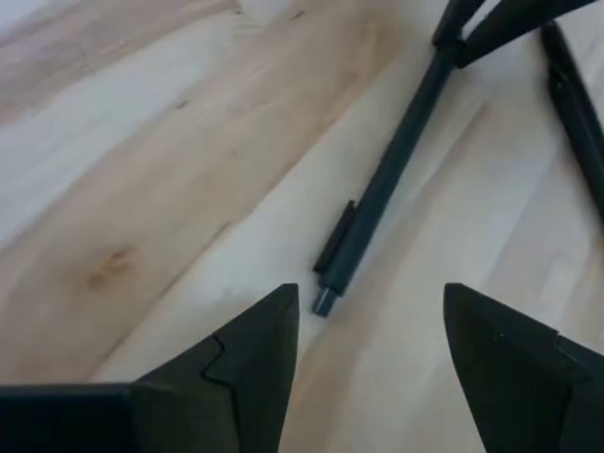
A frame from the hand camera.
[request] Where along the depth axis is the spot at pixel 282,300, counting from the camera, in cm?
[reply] 9.4
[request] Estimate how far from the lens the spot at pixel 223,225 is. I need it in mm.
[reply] 134
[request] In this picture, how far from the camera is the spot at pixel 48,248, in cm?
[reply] 11.7
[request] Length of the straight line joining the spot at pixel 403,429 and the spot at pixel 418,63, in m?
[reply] 0.147
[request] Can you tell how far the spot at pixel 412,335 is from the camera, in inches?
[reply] 5.9
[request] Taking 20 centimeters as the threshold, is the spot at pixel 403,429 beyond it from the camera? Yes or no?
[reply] no
